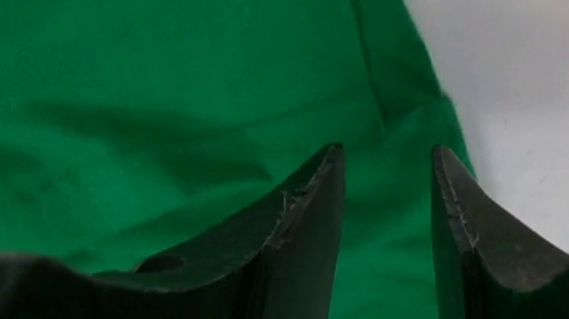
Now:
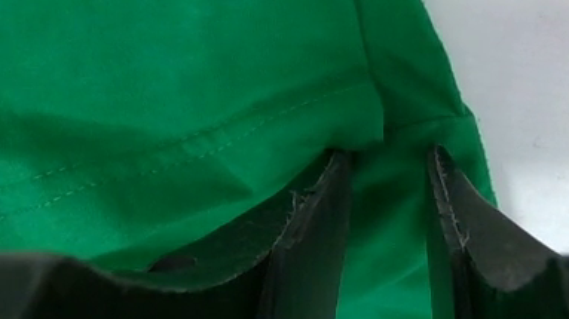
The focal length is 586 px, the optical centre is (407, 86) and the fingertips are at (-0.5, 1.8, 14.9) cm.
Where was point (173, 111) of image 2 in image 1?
[216, 105]
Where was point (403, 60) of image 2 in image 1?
[393, 53]
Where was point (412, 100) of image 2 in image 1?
[401, 92]
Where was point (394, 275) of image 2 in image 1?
[394, 233]
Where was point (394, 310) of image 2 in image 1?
[396, 272]
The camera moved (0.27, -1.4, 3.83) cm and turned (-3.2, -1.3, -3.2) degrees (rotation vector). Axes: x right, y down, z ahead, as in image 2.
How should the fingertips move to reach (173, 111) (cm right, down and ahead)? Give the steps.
Match in image 1: (216, 105)
Lens distortion: small
With the camera's turn undone = (216, 105) rotated by (3.2, 1.3, 3.2) degrees = (231, 62)
Parallax in x = 231 − 173 = 58 px
Pixels from centre = 231 − 407 = -176 px
Depth = (focal length × move right − pixels from centre × move ahead) / parallax = (586 × 0.27 − (-176) × 3.83) / 58 = (158.22 − (-674.08)) / 58 = 832.3 / 58 = 14.3 cm
Right of the camera = (x − centre x) × depth / focal length = (173 − 407) × 14.3 / 586 = -5.7 cm
Down from the camera = (y − centre y) × depth / focal length = (111 − 86) × 14.3 / 586 = 0.6 cm
From the fingertips = (right, down, depth) − fingertips = (-5.7, 0.6, 14.3) − (-0.5, 1.8, 14.9) = (-5.2, -1.2, -0.6) cm
Between the fingers? no
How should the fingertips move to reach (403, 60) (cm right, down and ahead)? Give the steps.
Match in image 1: (393, 53)
Lens distortion: small
With the camera's turn undone = (393, 53) rotated by (3.2, 1.3, 3.2) degrees = (409, 20)
Parallax in y = 20 − 60 = -40 px
Pixels from centre = 20 − 86 = -66 px
Depth = (focal length × move down − pixels from centre × move ahead) / parallax = (586 × (-1.4) − (-66) × 3.83) / (-40) = (-820.4 − (-252.78)) / (-40) = -567.62 / (-40) = 14.2 cm
Right of the camera = (x − centre x) × depth / focal length = (403 − 407) × 14.2 / 586 = -0.1 cm
Down from the camera = (y − centre y) × depth / focal length = (60 − 86) × 14.2 / 586 = -0.6 cm
From the fingertips = (right, down, depth) − fingertips = (-0.1, -0.6, 14.2) − (-0.5, 1.8, 14.9) = (0.4, -2.4, -0.7) cm
Between the fingers? no
